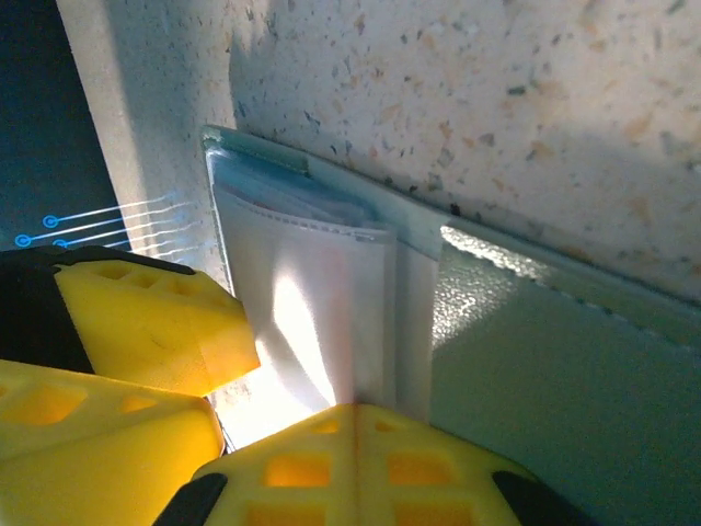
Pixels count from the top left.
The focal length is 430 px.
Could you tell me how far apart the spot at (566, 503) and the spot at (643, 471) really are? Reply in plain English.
Somewhere around 15 millimeters.

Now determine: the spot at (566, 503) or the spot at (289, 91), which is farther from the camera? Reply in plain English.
That would be the spot at (289, 91).

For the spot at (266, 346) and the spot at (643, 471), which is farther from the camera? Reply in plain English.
That's the spot at (266, 346).

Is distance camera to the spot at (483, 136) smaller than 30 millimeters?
no

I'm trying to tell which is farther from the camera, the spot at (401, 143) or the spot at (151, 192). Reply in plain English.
The farther one is the spot at (151, 192).

